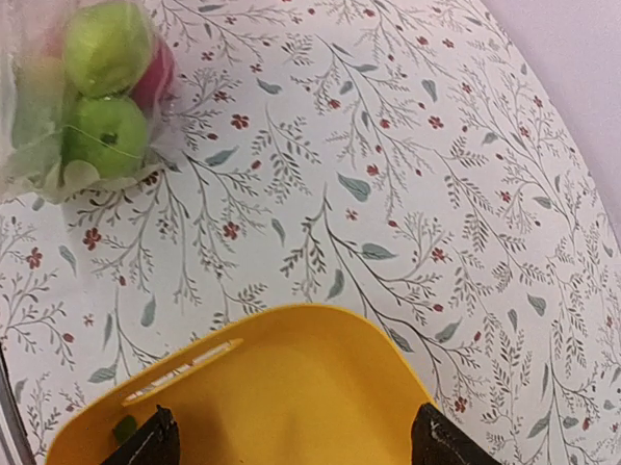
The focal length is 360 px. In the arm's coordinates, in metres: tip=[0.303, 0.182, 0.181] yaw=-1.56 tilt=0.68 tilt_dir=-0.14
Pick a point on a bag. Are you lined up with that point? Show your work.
Bag: pixel (78, 70)
Going straight down, the gripper lands at: (267, 365)
Gap right in the picture ≈ -0.128 m
Gap up in the picture ≈ 0.184 m
Picture right, in the arm's axes = (cos(yaw), sin(yaw)) = (cos(-1.56), sin(-1.56)) = (0.011, -1.000)
Picture up, in the arm's axes = (-sin(yaw), cos(yaw)) = (1.000, 0.011)
Move = gap right × picture right + gap up × picture up = -0.128 × (0.011, -1.000) + 0.184 × (1.000, 0.011) = (0.183, 0.130) m
Goal = tip + move = (0.303, 0.182) + (0.183, 0.130) = (0.486, 0.312) m
Distance to move = √(0.183² + 0.130²) = 0.224 m
Lined up (within 0.02 m)? 0.224 ≥ 0.02, so no
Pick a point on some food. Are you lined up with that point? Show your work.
Food: pixel (106, 127)
Going straight down, the gripper lands at: (267, 365)
Gap right in the picture ≈ -0.117 m
Gap up in the picture ≈ 0.164 m
Picture right, in the arm's axes = (cos(yaw), sin(yaw)) = (cos(-1.56), sin(-1.56)) = (0.011, -1.000)
Picture up, in the arm's axes = (-sin(yaw), cos(yaw)) = (1.000, 0.011)
Move = gap right × picture right + gap up × picture up = -0.117 × (0.011, -1.000) + 0.164 × (1.000, 0.011) = (0.163, 0.119) m
Goal = tip + move = (0.303, 0.182) + (0.163, 0.119) = (0.466, 0.301) m
Distance to move = √(0.163² + 0.119²) = 0.202 m
Lined up (within 0.02 m)? 0.202 ≥ 0.02, so no
